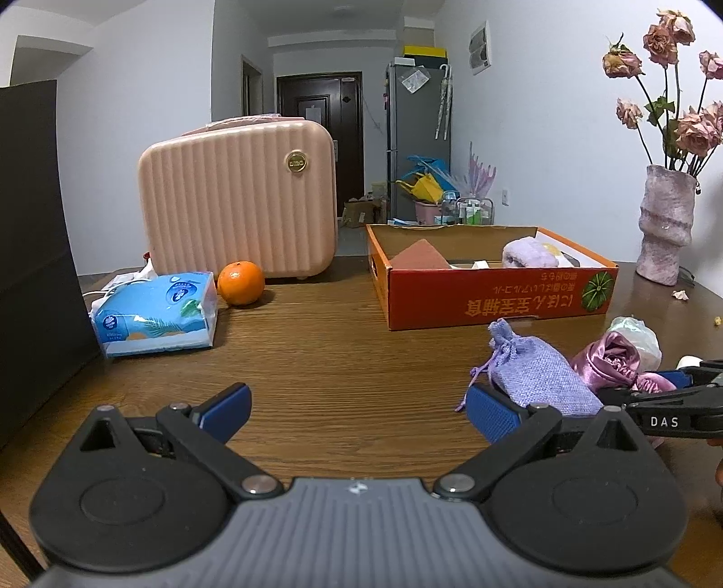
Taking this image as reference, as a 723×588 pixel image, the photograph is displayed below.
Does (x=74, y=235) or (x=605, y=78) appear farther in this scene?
(x=74, y=235)

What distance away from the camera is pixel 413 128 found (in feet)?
8.67

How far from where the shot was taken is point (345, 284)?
1.596 ft

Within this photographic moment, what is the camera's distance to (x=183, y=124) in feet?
6.99

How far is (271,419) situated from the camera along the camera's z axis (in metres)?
0.24

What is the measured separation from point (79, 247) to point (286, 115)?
10.211 feet

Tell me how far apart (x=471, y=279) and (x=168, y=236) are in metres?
0.42

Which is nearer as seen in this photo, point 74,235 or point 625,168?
point 625,168

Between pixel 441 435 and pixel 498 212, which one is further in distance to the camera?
pixel 498 212

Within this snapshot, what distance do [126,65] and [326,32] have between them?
2.61 meters

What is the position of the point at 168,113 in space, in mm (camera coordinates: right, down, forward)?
(-1530, -1504, 2075)

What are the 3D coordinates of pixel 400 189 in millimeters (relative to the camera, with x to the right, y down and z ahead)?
(352, -981, 2832)

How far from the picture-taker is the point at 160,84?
6.420 feet

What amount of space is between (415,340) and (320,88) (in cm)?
464.0

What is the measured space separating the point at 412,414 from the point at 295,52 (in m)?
4.89

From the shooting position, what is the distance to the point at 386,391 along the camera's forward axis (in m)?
0.27

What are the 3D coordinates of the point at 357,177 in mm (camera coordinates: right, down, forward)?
(-36, -1718, 4473)

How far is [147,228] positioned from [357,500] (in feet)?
1.71

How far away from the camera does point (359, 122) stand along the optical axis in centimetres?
412.7

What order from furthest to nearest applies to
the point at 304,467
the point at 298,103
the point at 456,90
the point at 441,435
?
the point at 298,103 > the point at 456,90 > the point at 441,435 > the point at 304,467

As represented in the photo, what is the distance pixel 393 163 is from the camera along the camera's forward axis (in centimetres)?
277.5

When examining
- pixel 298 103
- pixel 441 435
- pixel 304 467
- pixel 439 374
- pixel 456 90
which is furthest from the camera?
pixel 298 103

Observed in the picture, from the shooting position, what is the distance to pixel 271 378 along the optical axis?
28.8 centimetres
